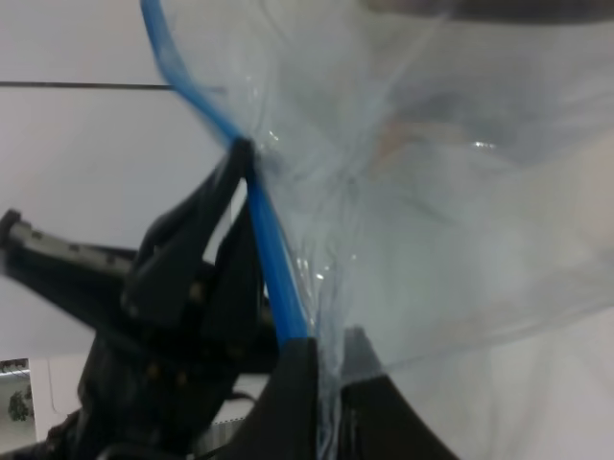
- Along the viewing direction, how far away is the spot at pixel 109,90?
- around 558 millimetres
